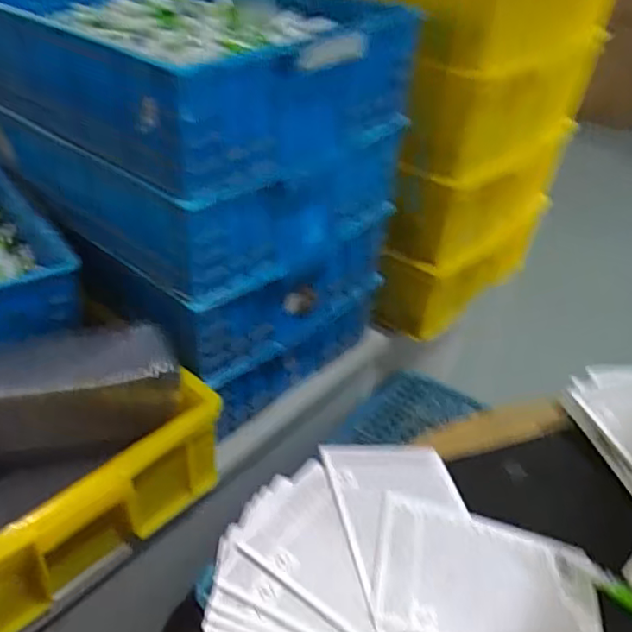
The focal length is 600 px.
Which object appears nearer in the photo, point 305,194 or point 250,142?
point 250,142

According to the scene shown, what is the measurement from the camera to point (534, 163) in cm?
94.2

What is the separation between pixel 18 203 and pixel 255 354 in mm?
402

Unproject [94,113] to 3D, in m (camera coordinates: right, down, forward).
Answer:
(-0.229, -0.209, 0.624)

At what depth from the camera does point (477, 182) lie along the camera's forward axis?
854 millimetres

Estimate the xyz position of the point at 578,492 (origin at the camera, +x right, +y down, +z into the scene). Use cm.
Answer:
(21.7, 14.7, 50.7)

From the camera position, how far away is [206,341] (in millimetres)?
688

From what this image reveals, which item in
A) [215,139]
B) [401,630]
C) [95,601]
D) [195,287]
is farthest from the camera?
[95,601]

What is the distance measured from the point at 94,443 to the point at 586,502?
1.569 ft

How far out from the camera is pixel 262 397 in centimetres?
82.6

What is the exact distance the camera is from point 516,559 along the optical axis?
1.554 feet

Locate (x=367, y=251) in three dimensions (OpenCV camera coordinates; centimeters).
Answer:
(7.1, -8.9, 86.3)

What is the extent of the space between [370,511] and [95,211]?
1.545ft

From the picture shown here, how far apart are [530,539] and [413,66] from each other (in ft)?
1.746

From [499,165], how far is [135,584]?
78.1 cm

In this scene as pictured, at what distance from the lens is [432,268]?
0.931 meters

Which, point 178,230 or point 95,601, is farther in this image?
point 95,601

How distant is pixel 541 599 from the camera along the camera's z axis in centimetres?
45.0

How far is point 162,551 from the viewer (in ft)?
2.716

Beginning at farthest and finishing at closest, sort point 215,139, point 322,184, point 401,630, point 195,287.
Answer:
point 322,184
point 195,287
point 215,139
point 401,630

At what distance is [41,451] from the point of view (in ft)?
2.029

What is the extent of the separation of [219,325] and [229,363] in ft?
0.198

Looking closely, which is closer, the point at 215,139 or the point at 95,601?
the point at 215,139
